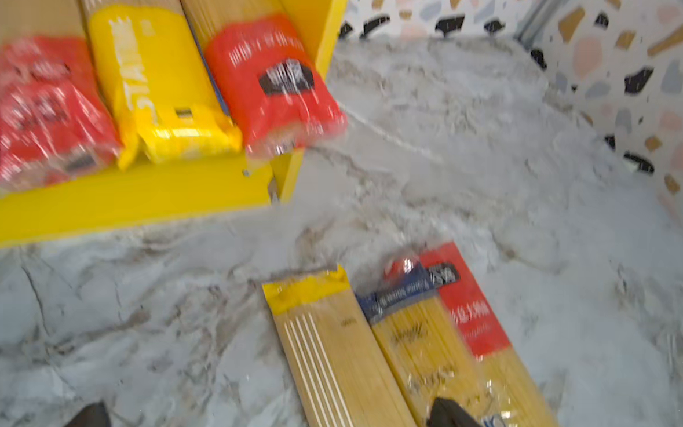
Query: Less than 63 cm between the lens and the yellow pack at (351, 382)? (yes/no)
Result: Yes.
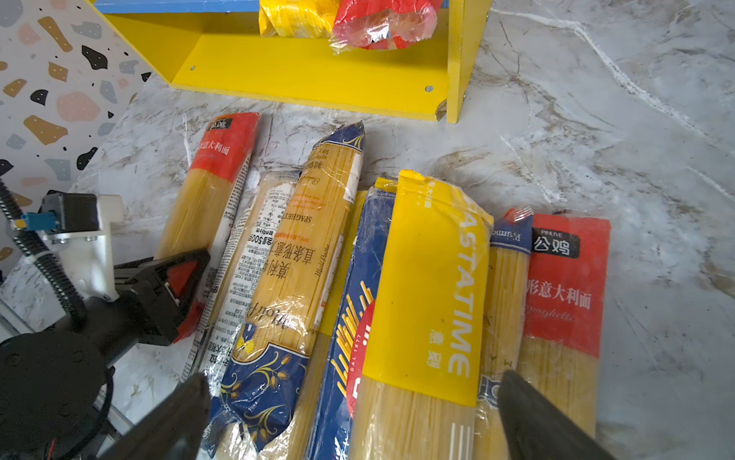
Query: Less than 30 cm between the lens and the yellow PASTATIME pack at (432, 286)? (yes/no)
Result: Yes.
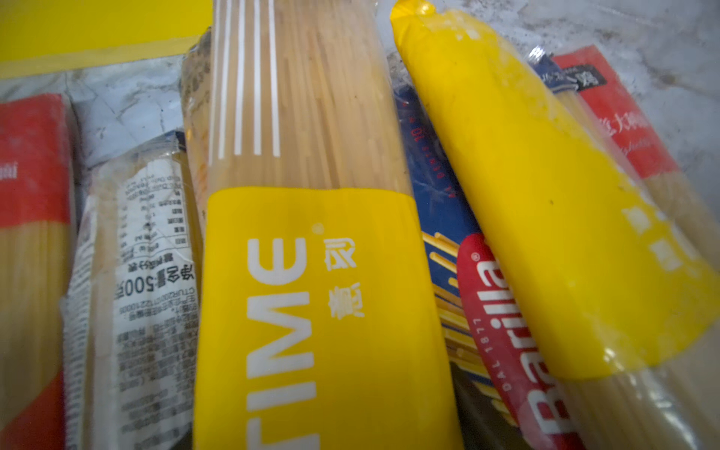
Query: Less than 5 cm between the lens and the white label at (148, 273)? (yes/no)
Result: No.
